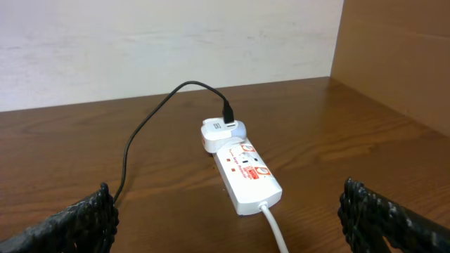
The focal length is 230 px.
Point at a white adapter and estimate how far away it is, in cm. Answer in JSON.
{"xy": [254, 188], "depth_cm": 29.0}
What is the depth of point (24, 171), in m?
0.351
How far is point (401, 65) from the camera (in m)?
0.480
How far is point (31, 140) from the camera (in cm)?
42.1
